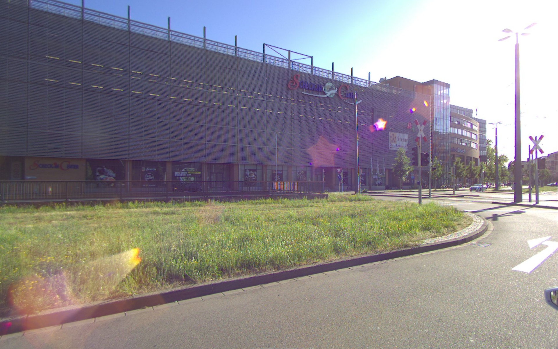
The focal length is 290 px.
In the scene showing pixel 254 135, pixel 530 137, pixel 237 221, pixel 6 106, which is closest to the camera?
pixel 237 221

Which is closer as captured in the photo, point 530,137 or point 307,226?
point 307,226

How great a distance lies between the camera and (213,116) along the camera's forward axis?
4582cm

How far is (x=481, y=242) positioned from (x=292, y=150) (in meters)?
47.1

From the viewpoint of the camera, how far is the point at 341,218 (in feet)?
32.0

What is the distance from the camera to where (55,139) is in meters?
35.6

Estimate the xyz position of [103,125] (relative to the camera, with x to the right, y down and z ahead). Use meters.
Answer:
(-23.69, -6.51, 38.17)

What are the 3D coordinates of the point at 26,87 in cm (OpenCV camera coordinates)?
(-3050, -1024, 3426)

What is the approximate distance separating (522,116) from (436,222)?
16316mm

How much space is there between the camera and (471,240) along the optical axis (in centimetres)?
753

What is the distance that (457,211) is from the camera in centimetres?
1215

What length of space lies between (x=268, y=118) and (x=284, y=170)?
960 centimetres

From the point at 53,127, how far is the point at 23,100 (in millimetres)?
4161

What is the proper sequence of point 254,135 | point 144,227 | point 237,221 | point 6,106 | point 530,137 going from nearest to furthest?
point 144,227
point 237,221
point 530,137
point 6,106
point 254,135

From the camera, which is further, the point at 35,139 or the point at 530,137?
the point at 35,139

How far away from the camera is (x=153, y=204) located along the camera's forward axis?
15858 mm

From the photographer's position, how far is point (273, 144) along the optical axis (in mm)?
51328

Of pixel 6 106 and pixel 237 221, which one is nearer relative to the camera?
pixel 237 221

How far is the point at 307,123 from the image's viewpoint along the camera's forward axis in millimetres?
55166

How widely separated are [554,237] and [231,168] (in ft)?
144

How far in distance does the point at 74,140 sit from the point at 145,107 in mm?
9653

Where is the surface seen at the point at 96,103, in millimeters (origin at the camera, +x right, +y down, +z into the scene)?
(-24378, -9311, 37816)

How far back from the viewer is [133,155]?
1571 inches
